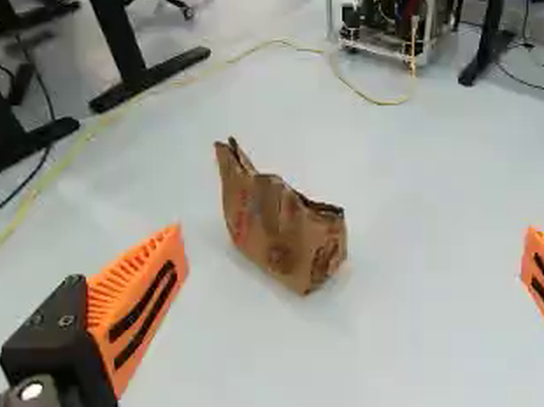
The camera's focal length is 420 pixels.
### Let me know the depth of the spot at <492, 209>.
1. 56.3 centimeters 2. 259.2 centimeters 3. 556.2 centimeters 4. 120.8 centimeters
4

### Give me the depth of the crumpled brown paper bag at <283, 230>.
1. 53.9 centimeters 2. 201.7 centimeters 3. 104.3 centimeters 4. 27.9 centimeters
3

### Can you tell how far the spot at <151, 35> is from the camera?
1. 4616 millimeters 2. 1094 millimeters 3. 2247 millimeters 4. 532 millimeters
3

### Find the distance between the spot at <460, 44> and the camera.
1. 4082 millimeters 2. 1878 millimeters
2

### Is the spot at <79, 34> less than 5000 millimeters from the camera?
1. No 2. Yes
2

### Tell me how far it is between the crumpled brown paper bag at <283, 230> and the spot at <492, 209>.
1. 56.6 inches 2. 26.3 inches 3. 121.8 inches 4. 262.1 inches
2

